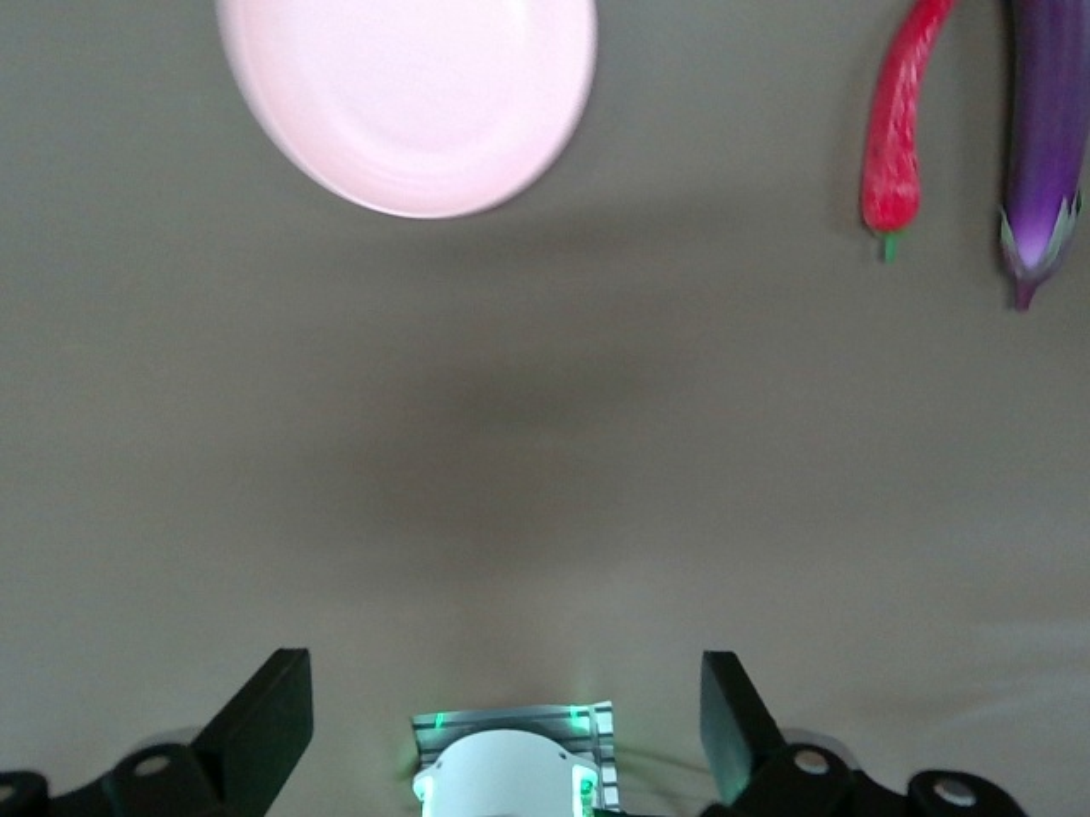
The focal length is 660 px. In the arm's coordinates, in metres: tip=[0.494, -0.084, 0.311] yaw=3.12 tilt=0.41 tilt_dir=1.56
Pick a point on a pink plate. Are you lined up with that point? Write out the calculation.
Pink plate: at (426, 109)
Where the gripper would land: (528, 280)
Gap right in the picture ≈ -0.056 m
Gap up in the picture ≈ 0.106 m
Picture right, in the arm's axes = (cos(yaw), sin(yaw)) = (cos(3.12), sin(3.12)) = (-1.000, 0.022)
Picture up, in the arm's axes = (-sin(yaw), cos(yaw)) = (-0.022, -1.000)
Move = gap right × picture right + gap up × picture up = -0.056 × (-1.000, 0.022) + 0.106 × (-0.022, -1.000) = (0.054, -0.107) m
New position = tip + move = (0.494, -0.084) + (0.054, -0.107) = (0.548, -0.191) m
Length of the move = √(0.054² + (-0.107)²) = 0.120 m
Lined up (within 0.02 m)? 0.120 ≥ 0.02, so no
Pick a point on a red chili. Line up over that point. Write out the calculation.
Red chili: at (891, 169)
Where the gripper would land: (528, 280)
Gap right in the picture ≈ 0.229 m
Gap up in the picture ≈ 0.067 m
Picture right, in the arm's axes = (cos(yaw), sin(yaw)) = (cos(3.12), sin(3.12)) = (-1.000, 0.022)
Picture up, in the arm's axes = (-sin(yaw), cos(yaw)) = (-0.022, -1.000)
Move = gap right × picture right + gap up × picture up = 0.229 × (-1.000, 0.022) + 0.067 × (-0.022, -1.000) = (-0.230, -0.062) m
New position = tip + move = (0.494, -0.084) + (-0.230, -0.062) = (0.264, -0.146) m
Length of the move = √((-0.230)² + (-0.062)²) = 0.238 m
Lined up to begin with (within 0.02 m)? 0.238 ≥ 0.02, so no
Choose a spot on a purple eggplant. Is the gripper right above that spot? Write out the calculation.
Purple eggplant: at (1049, 131)
Where the gripper would land: (528, 280)
Gap right in the picture ≈ 0.315 m
Gap up in the picture ≈ 0.087 m
Picture right, in the arm's axes = (cos(yaw), sin(yaw)) = (cos(3.12), sin(3.12)) = (-1.000, 0.022)
Picture up, in the arm's axes = (-sin(yaw), cos(yaw)) = (-0.022, -1.000)
Move = gap right × picture right + gap up × picture up = 0.315 × (-1.000, 0.022) + 0.087 × (-0.022, -1.000) = (-0.317, -0.080) m
New position = tip + move = (0.494, -0.084) + (-0.317, -0.080) = (0.177, -0.164) m
Length of the move = √((-0.317)² + (-0.080)²) = 0.327 m
Lined up (within 0.02 m)? 0.327 ≥ 0.02, so no
